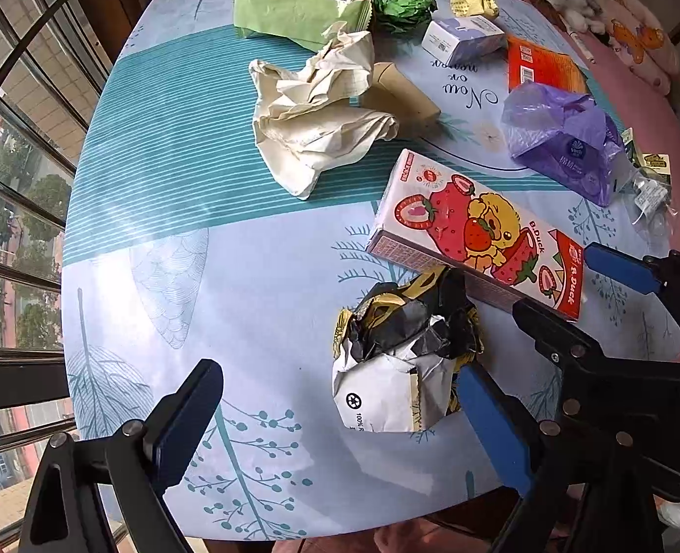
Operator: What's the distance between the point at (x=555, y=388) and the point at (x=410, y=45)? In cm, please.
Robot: 33.1
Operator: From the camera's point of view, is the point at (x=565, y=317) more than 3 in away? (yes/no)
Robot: Yes.
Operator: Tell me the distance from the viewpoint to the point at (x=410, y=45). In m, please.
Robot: 0.233
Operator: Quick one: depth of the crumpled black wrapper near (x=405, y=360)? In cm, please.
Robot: 13.1
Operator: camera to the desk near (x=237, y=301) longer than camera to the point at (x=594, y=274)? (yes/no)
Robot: No.
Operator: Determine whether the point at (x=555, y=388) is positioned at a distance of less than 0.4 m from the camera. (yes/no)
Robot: Yes.
